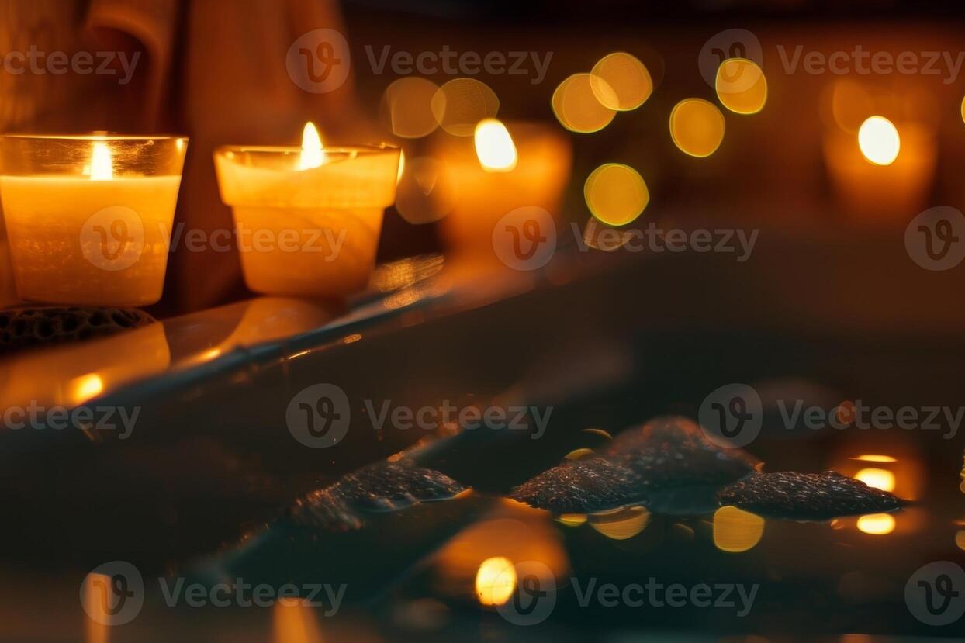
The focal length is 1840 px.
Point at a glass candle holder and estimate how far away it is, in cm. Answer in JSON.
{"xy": [89, 214], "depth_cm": 72.3}
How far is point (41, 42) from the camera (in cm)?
78.6
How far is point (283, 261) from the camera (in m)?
0.806
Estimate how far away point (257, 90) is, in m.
0.870
